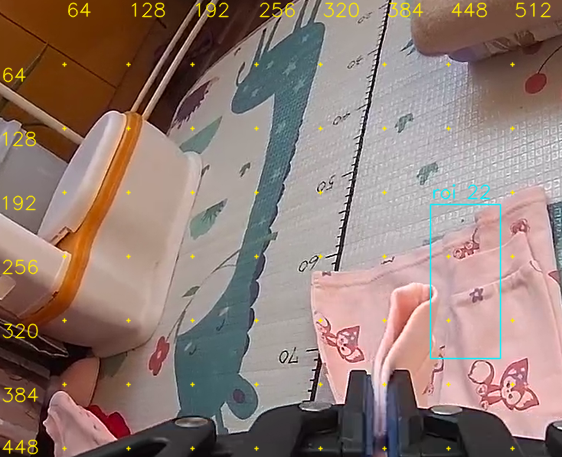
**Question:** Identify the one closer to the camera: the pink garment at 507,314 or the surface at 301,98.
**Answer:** pink garment at 507,314

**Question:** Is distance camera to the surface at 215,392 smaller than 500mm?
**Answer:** Nope.

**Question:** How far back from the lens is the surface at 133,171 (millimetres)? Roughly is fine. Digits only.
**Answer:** 909

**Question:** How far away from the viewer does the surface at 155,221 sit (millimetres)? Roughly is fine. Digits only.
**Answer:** 915

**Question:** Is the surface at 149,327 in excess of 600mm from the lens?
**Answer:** Yep.

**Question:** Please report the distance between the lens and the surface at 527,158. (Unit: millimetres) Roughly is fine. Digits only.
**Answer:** 430

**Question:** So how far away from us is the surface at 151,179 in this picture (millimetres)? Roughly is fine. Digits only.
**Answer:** 933

